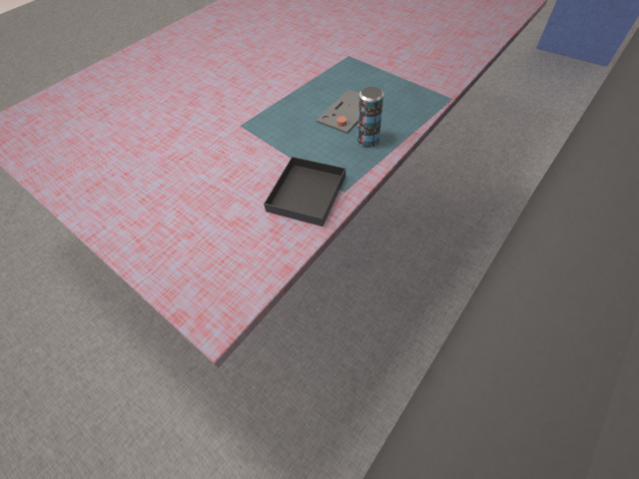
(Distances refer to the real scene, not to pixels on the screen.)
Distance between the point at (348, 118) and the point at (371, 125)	13.6 cm
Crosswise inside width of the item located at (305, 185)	12.8 cm
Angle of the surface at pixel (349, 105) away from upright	90 deg
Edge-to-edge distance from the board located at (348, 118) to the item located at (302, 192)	14.4 cm
